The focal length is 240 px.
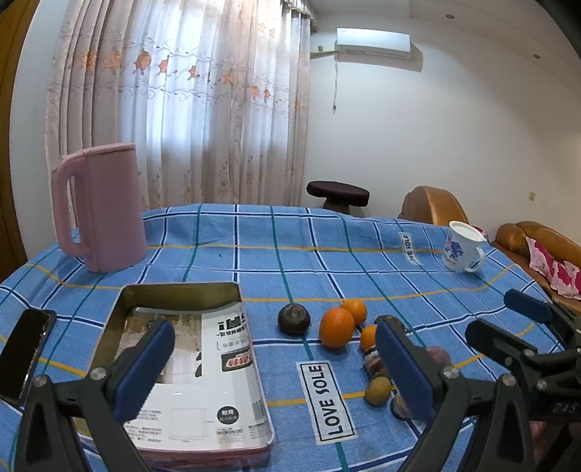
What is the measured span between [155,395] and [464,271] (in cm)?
62.5

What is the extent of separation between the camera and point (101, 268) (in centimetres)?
31.8

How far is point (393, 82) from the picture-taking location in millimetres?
2036

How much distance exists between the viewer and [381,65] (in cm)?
201.0

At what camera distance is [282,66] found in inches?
70.47

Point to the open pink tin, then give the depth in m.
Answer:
[201, 381], 0.188 m

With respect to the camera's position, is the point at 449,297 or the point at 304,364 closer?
the point at 304,364

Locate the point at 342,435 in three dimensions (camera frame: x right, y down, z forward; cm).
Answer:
(4.8, 16.8, 15.1)

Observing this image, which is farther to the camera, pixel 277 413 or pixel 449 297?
pixel 449 297

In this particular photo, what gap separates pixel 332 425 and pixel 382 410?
53 mm

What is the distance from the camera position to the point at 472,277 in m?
0.449

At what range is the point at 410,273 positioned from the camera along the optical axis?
0.443m

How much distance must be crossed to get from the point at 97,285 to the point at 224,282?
22.8 cm

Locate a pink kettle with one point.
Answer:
(101, 205)

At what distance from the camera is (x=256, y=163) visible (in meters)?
1.828

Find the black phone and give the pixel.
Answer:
(21, 355)

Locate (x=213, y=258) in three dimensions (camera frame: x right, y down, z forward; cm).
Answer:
(-13.9, 3.9, 41.8)

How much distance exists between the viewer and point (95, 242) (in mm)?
303

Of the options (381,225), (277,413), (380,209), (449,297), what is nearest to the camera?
(277,413)

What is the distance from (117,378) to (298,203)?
104.83 inches
